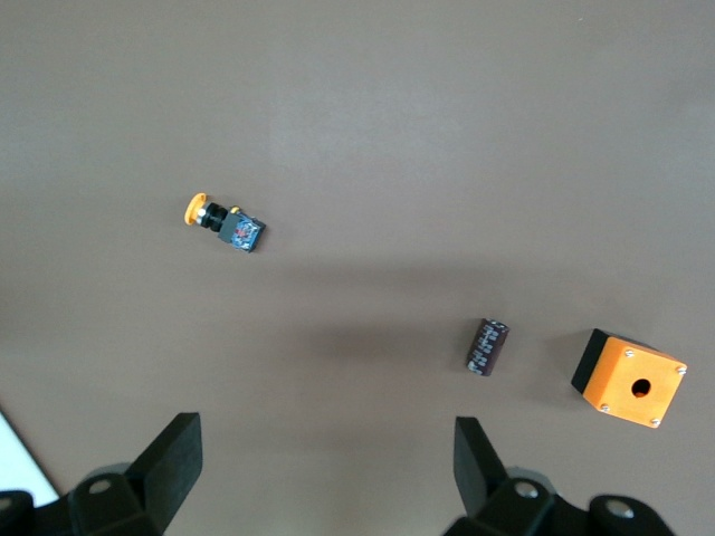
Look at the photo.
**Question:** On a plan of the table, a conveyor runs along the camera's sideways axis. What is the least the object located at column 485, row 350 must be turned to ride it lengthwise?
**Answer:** 72 deg.

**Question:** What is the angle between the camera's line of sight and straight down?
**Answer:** 10 deg.

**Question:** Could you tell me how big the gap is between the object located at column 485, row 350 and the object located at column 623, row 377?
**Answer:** 10 cm.

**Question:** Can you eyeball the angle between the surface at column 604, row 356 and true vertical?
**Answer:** 1 deg.

